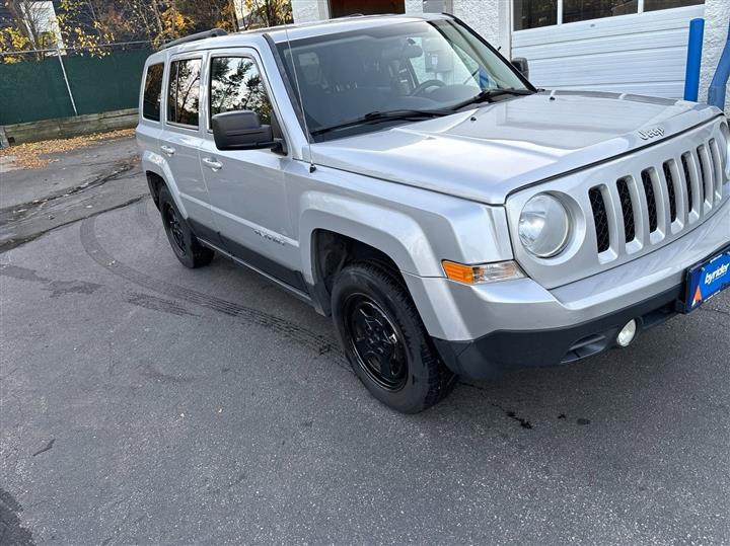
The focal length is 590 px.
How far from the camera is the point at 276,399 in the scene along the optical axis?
340 cm

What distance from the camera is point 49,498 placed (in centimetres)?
282

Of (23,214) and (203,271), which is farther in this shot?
(23,214)

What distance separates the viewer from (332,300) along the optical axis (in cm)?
318

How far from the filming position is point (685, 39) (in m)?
6.96

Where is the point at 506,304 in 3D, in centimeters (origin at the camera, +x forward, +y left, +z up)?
(222, -54, -12)

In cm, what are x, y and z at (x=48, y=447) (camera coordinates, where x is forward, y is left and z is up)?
(323, 175, -96)

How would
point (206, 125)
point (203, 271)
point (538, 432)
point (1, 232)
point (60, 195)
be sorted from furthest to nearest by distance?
point (60, 195)
point (1, 232)
point (203, 271)
point (206, 125)
point (538, 432)

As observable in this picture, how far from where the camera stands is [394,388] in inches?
121

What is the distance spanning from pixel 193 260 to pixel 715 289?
4.33m

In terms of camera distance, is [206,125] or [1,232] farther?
[1,232]

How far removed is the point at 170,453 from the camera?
3051 mm

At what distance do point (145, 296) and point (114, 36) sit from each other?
669 inches

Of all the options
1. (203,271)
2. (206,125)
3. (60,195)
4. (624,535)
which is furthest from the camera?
(60,195)

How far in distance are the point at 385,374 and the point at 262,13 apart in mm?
14773

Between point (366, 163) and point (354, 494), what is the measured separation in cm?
150

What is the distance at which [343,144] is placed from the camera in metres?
2.99

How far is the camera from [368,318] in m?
3.05

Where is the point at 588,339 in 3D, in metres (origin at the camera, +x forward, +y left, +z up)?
(2.32, -0.89, -0.27)

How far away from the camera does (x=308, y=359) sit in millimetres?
3793

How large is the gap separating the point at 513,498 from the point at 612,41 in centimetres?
708

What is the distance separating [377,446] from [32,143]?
55.1 feet

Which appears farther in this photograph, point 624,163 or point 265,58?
point 265,58
